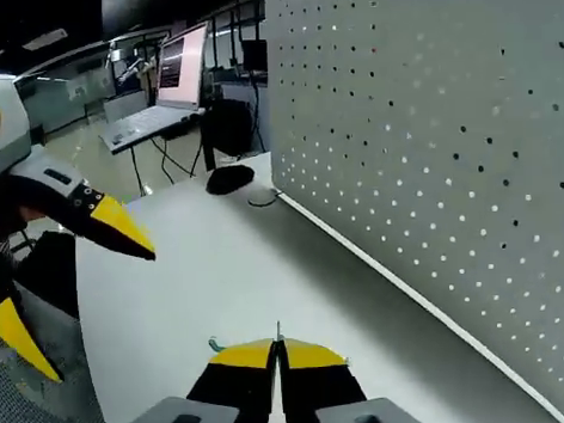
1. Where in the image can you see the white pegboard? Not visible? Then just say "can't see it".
(447, 155)
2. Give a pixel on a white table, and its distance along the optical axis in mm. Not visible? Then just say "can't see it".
(196, 286), 295 mm
